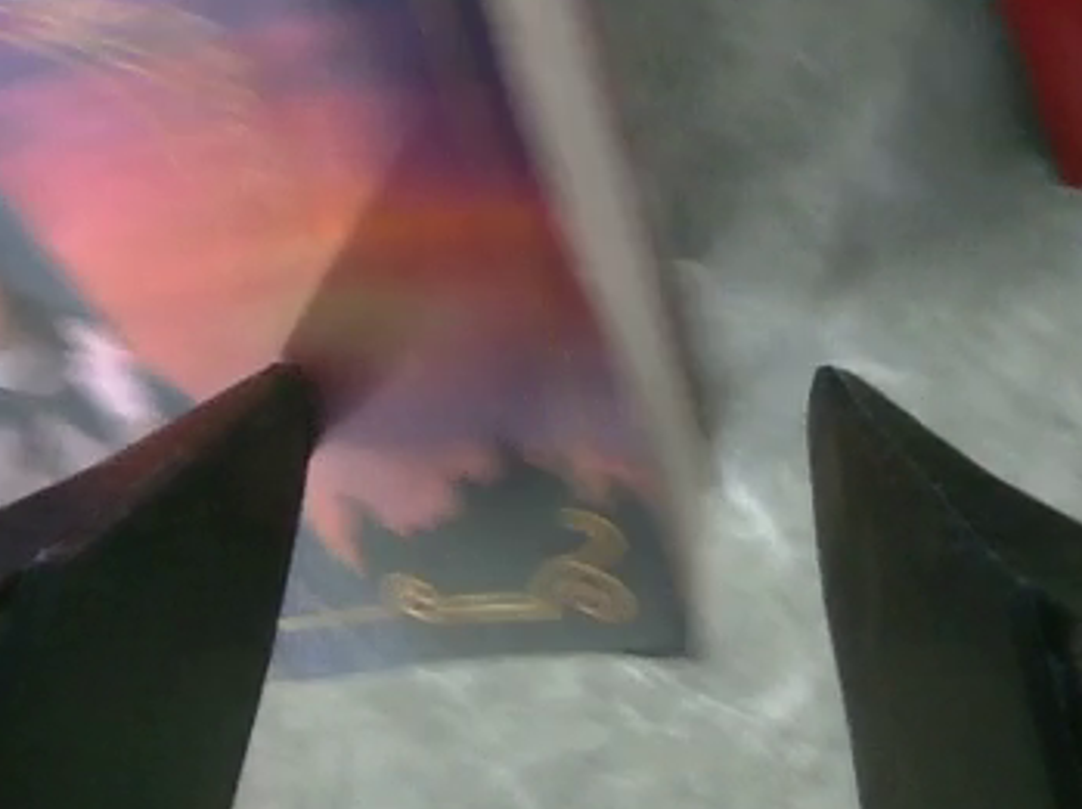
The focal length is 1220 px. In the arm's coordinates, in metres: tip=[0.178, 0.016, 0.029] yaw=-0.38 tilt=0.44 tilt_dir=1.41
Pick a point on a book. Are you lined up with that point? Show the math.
Book: at (88, 41)
Where the gripper would land: (554, 396)
Error right in the picture ~ -0.053 m
Error up in the picture ~ 0.043 m
Picture right, in the arm's axes = (cos(yaw), sin(yaw)) = (cos(-0.38), sin(-0.38)) = (0.929, -0.371)
Picture up, in the arm's axes = (-sin(yaw), cos(yaw)) = (0.371, 0.929)
Move = error right * picture right + error up * picture up = -0.053 * (0.929, -0.371) + 0.043 * (0.371, 0.929) = (-0.033, 0.060) m
New position = tip + move = (0.178, 0.016) + (-0.033, 0.060) = (0.145, 0.076) m
Length of the move = sqrt((-0.033)**2 + 0.060**2) = 0.068 m
Lined up (within 0.02 m)? 0.068 >= 0.02, so no
